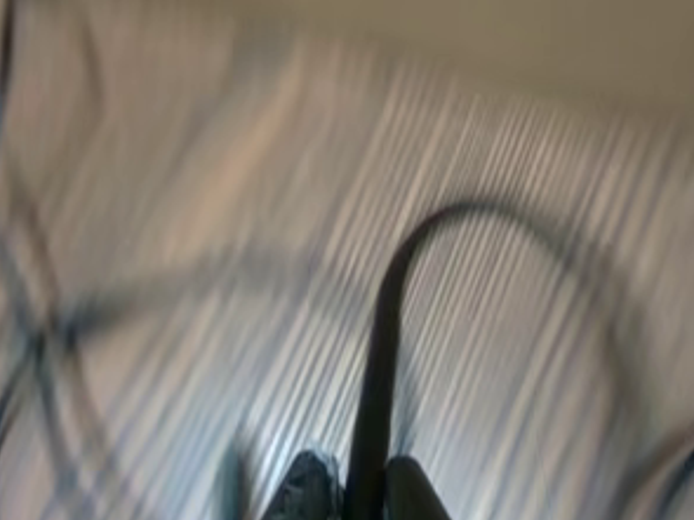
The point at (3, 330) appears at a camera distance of 334 mm.
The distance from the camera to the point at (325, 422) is 298 mm.
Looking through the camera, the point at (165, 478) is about 303 mm away.
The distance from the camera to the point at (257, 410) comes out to 303 mm.
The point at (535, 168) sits 309 mm from the camera.
